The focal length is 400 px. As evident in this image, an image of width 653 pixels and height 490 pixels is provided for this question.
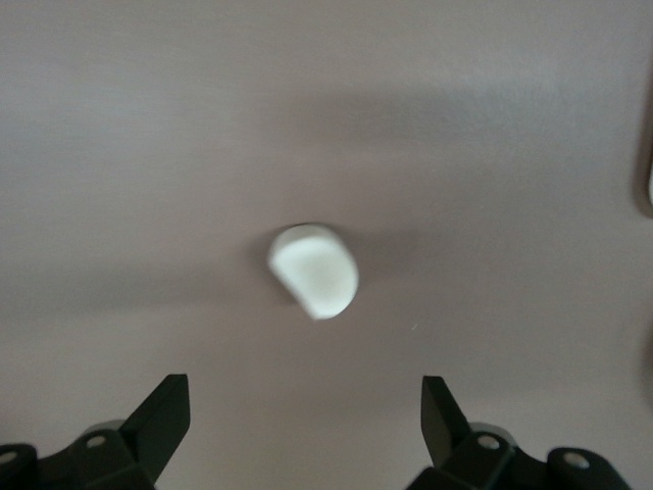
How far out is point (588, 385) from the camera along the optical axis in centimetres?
35.8

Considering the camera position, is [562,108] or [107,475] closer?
[107,475]

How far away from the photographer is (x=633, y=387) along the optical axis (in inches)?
14.43

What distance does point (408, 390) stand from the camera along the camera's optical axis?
332mm

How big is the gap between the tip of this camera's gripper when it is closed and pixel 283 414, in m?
0.18

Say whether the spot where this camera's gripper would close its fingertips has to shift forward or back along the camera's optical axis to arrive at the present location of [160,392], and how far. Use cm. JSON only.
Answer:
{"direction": "back", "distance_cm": 3.1}

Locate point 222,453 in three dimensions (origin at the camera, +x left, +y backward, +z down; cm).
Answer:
(8.9, -32.6, 16.9)

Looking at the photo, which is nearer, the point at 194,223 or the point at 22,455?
the point at 22,455

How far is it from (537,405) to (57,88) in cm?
44.0

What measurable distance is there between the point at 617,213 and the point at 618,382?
166mm

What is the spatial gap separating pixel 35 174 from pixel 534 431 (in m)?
0.45

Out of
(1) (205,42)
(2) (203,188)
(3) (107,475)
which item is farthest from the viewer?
(2) (203,188)

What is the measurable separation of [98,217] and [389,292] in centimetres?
20.7

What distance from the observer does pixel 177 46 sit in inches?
9.11

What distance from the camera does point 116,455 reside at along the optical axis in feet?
0.33

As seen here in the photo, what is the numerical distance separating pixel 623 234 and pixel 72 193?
0.40 m

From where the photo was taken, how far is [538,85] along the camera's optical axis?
0.27 m

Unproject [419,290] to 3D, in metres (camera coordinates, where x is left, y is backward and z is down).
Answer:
(-0.069, -0.304, 0.031)

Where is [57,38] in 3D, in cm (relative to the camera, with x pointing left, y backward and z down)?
(15.4, -22.2, -11.9)

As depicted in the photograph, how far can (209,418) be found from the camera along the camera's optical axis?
0.31 meters

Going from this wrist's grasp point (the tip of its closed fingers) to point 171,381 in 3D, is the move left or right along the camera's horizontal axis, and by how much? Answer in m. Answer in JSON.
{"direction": "left", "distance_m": 0.047}

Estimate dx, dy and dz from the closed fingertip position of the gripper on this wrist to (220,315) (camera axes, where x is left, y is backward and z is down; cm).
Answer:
(6.9, -12.3, -1.4)

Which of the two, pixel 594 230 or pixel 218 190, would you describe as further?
pixel 594 230

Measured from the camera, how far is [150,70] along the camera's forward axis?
23.3 cm

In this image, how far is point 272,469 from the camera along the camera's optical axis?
33.8cm

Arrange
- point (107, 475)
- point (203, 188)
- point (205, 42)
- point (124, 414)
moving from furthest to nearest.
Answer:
point (124, 414) > point (203, 188) > point (205, 42) > point (107, 475)

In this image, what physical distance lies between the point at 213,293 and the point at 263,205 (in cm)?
7.3
